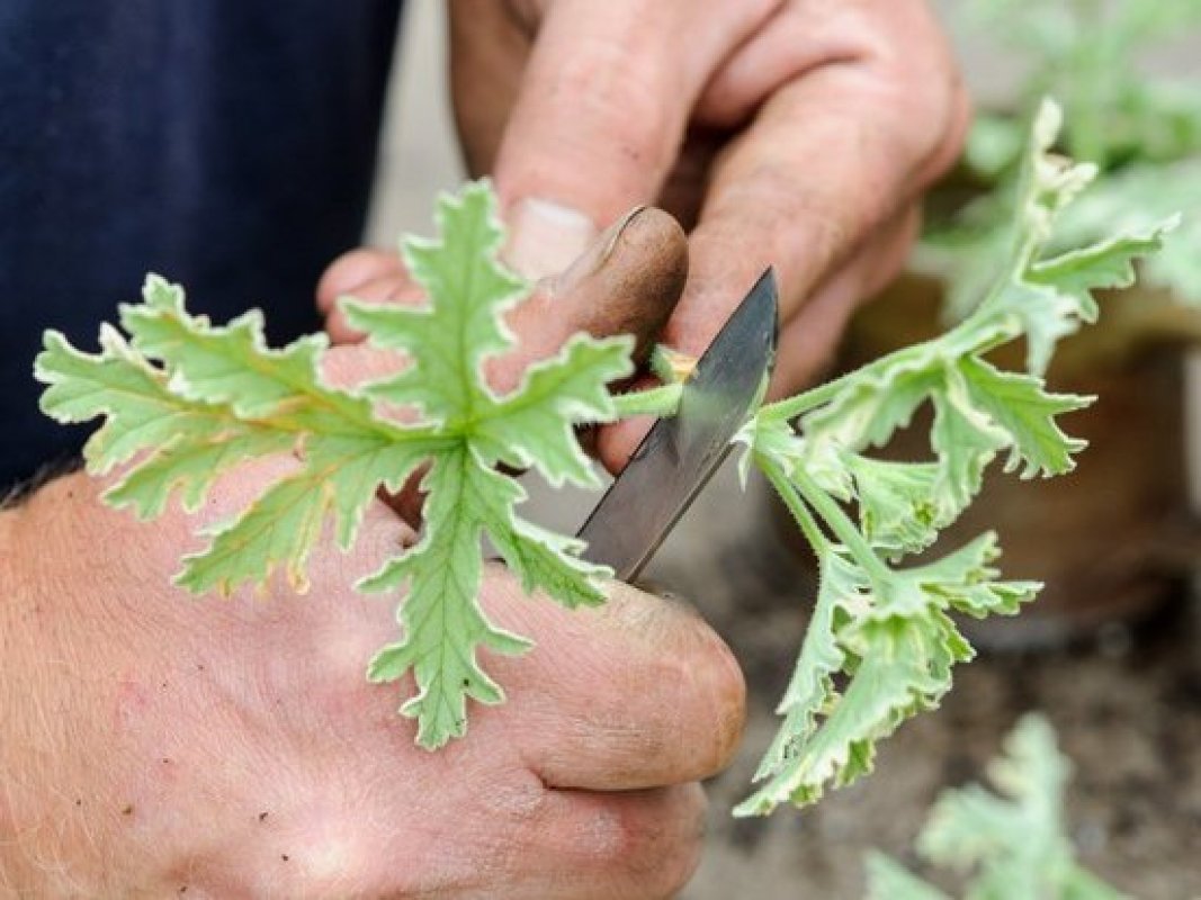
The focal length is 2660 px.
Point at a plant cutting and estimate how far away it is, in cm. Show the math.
Pixel: (482, 431)
Edges: (45, 406), (1061, 473)
Size in pixels = √((1061 − 45)² + (473 − 406)²) = 1018 px
Real size ≈ 12.9 cm
Distance from the camera = focal length × real size / size in pixels = 2660 × 12.9 / 1018 = 33.7 cm
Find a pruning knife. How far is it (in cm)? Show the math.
Pixel: (687, 439)
Edges: (606, 564), (773, 273)
Size in pixels = √((773 − 606)² + (564 − 273)²) = 336 px
Real size ≈ 4.6 cm
Distance from the camera = focal length × real size / size in pixels = 2660 × 4.6 / 336 = 36.4 cm
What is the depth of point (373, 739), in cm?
37.9
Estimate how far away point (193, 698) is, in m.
0.380
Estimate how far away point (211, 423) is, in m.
0.334
